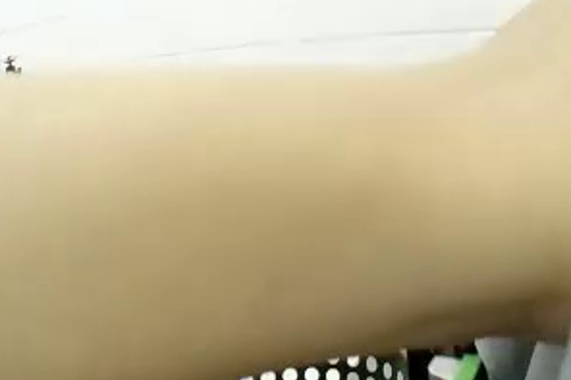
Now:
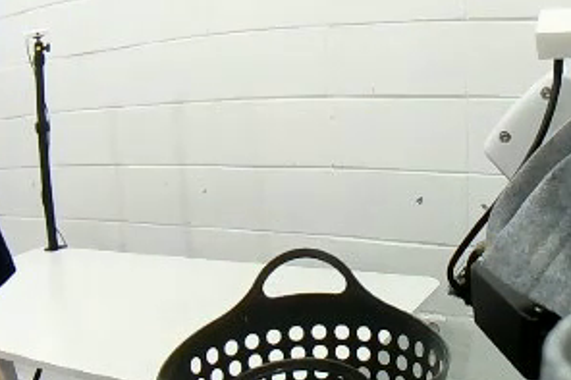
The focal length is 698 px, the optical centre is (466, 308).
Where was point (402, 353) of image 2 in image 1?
[370, 375]
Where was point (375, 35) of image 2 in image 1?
[345, 51]
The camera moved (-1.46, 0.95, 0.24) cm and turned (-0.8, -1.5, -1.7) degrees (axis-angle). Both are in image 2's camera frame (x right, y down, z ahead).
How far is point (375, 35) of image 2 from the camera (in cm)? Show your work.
In image 1: (345, 51)
Lens distortion: too large to triangulate
Estimated depth ≈ 177.1 cm
